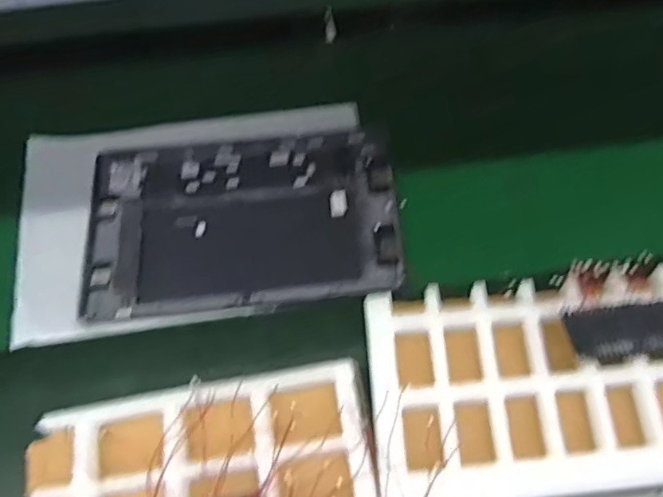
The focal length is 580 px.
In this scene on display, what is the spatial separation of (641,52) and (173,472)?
562 mm

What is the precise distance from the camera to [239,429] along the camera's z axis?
1.206 ft

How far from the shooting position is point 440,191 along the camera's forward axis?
0.77 m

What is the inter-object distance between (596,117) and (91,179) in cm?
50.8

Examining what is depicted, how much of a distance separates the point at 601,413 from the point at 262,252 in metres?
0.29

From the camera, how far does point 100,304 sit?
47.6 centimetres

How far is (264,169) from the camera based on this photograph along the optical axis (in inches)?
21.07

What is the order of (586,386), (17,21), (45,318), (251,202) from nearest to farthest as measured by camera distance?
(586,386) < (45,318) < (251,202) < (17,21)

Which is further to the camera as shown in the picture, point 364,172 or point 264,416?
point 364,172

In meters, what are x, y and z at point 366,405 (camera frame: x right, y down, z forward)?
(0.025, 0.107, 0.383)

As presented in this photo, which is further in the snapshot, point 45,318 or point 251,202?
point 251,202

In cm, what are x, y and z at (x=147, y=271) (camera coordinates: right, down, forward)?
(-14.6, 2.2, 49.1)

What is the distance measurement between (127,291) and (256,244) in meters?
0.11

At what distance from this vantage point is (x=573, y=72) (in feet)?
2.06

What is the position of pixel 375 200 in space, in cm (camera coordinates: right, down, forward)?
(4.0, -3.9, 49.9)

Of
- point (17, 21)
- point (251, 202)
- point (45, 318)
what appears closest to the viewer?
point (45, 318)

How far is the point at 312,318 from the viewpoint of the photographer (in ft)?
1.48

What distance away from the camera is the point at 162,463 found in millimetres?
365

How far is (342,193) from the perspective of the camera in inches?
20.08

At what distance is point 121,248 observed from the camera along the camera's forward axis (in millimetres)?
502

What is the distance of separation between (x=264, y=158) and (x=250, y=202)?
0.05 m

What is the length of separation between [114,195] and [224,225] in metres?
0.10

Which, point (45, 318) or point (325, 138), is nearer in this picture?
point (45, 318)
